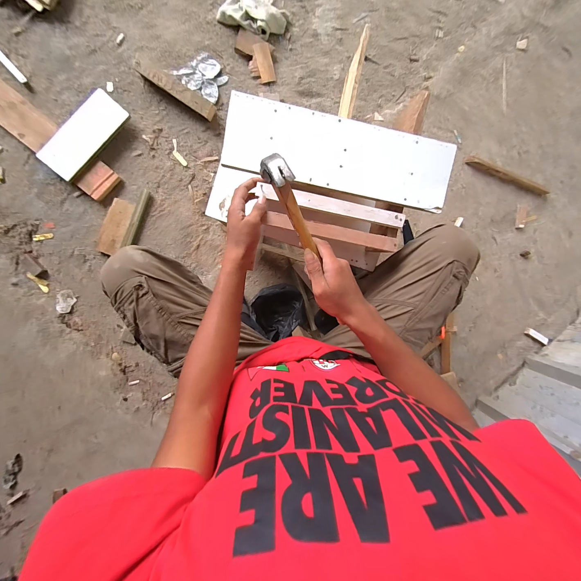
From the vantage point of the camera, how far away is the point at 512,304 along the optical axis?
3.161ft

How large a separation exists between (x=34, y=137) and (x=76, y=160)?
13.1 centimetres

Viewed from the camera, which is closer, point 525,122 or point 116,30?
point 116,30

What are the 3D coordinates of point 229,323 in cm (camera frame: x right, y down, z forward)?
(-9.7, 5.3, 39.7)

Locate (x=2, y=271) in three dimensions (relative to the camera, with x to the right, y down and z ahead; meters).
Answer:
(-0.844, -0.057, 0.727)

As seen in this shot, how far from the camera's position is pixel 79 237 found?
2.504 ft

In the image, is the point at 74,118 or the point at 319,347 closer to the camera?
the point at 319,347

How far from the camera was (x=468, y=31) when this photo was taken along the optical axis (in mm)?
840

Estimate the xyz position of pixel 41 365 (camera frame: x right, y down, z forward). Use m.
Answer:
(-0.750, 0.226, 0.746)

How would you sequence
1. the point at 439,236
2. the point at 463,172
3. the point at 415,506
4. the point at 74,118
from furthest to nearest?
1. the point at 463,172
2. the point at 74,118
3. the point at 439,236
4. the point at 415,506

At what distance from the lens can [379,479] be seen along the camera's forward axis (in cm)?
18.7

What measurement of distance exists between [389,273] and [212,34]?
0.902 meters

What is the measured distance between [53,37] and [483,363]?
1781 millimetres

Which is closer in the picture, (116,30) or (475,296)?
(116,30)

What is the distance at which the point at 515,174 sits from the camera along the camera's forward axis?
88.9 cm

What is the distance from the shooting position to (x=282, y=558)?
0.147 meters

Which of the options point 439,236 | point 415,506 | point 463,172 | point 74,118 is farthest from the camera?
point 463,172

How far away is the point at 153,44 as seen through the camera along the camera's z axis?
74.7 centimetres

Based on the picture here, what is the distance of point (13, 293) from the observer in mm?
724

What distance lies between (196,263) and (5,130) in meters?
0.617

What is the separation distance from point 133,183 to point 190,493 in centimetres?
84.5

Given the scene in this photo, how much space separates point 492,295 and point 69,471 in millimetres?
1587

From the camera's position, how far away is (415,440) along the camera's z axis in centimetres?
22.5
